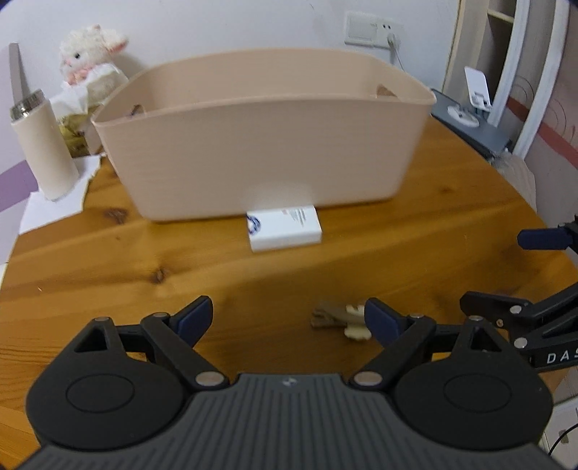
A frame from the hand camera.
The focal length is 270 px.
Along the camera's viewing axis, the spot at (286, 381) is 6.0 cm out.
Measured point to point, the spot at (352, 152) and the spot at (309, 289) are 11.2 cm apart.
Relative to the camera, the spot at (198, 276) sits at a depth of 21.2 cm.
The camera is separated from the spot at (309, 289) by 20.9 cm.
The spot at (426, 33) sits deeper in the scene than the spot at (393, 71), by 30.0 cm.
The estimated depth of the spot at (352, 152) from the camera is 20.4 cm.
